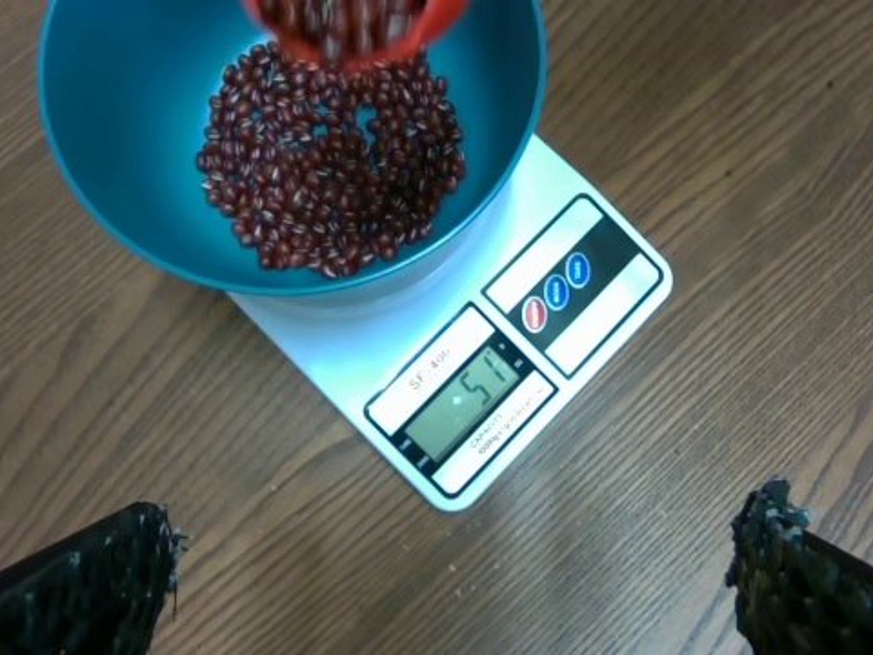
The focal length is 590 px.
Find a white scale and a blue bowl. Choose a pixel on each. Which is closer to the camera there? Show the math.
White scale: at (455, 348), depth ≈ 26.0 cm
Blue bowl: at (137, 55), depth ≈ 22.9 cm
Comparison: 22.9 < 26.0
Closer to the camera: blue bowl
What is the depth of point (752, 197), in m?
0.297
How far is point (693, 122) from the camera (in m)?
0.304
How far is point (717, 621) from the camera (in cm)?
26.0
